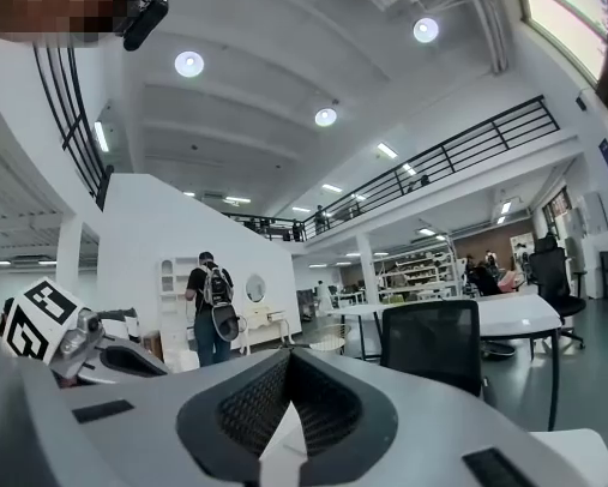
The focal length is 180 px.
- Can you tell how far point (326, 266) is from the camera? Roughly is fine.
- It's about 901 centimetres away.
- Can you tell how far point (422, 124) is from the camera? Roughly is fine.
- It's about 395 centimetres away.
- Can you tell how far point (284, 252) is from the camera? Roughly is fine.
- It's about 432 centimetres away.
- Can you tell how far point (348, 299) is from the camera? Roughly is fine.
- It's about 827 centimetres away.
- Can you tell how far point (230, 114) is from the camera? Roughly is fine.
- It's about 464 centimetres away.
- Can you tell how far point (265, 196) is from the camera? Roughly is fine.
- It's about 855 centimetres away.
